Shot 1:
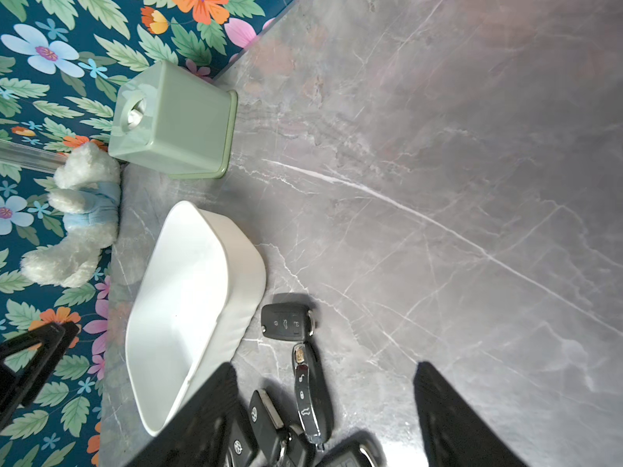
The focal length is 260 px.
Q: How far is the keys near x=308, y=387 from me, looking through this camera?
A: about 24.3 centimeters
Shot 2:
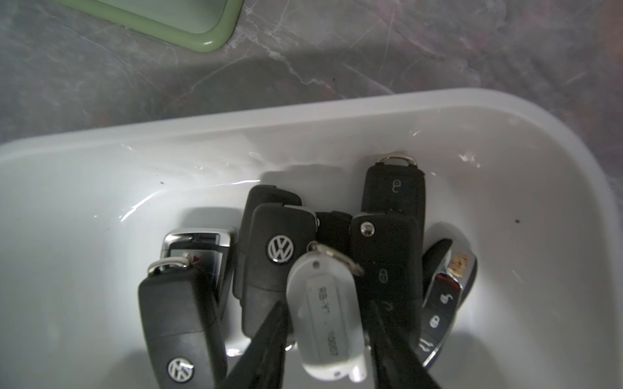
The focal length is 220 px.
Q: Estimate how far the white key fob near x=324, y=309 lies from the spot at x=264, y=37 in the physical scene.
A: about 15.0 centimeters
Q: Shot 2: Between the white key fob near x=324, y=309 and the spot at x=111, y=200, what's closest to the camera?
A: the white key fob near x=324, y=309
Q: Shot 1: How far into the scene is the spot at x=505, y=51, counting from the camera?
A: about 18.5 centimeters
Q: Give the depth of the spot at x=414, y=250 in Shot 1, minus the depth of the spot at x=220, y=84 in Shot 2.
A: 7.2 centimeters
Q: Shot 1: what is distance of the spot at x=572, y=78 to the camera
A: about 16.1 centimeters
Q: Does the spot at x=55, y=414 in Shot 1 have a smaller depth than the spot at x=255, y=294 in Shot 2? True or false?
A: false
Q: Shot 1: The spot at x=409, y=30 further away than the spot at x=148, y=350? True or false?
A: false
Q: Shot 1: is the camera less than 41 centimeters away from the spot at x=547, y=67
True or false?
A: true
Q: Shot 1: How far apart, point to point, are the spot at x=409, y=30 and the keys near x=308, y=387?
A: about 31.7 centimeters
